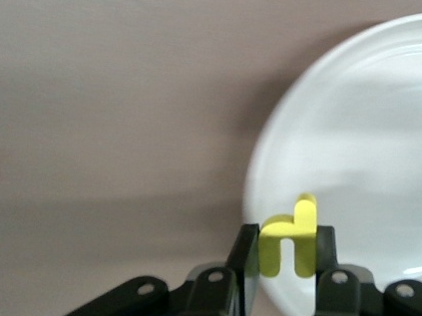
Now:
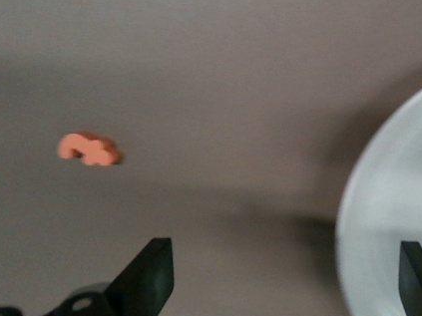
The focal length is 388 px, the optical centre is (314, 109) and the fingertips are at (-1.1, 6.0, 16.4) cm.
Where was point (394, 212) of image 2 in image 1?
[307, 174]
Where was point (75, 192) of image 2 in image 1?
out of view
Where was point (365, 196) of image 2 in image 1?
[278, 160]
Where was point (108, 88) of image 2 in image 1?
out of view
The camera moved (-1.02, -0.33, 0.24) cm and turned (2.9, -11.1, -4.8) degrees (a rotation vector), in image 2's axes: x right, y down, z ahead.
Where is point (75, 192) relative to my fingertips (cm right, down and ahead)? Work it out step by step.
Match in image 1: out of view, so can't triangulate
Estimated depth ≈ 23.2 cm
Right of the camera ≈ -14.5 cm
Down from the camera ≈ 5.1 cm
Offset = (right, down, depth) - fingertips = (-14.5, 5.1, 23.2) - (-1.1, 6.0, 16.4) = (-13.4, -0.9, 6.8) cm
Between the fingers? no
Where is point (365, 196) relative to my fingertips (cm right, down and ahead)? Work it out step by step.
Match in image 1: (278, 160)
Lens distortion: too large to triangulate
Estimated depth ≈ 20.5 cm
Right of the camera = (x - centre x) * depth / focal length = (365 - 314) * 20.5 / 388 = 2.7 cm
Down from the camera = (y - centre y) * depth / focal length = (196 - 109) * 20.5 / 388 = 4.6 cm
Offset = (right, down, depth) - fingertips = (2.7, 4.6, 20.5) - (-1.1, 6.0, 16.4) = (3.8, -1.4, 4.1) cm
Between the fingers? no
